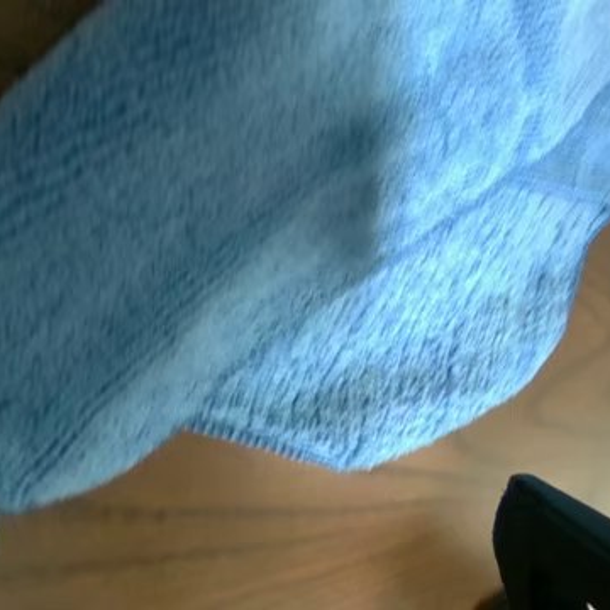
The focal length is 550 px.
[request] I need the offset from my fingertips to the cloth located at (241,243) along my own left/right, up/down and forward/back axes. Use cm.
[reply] 0.1 cm right, then 3.7 cm up, then 2.9 cm forward
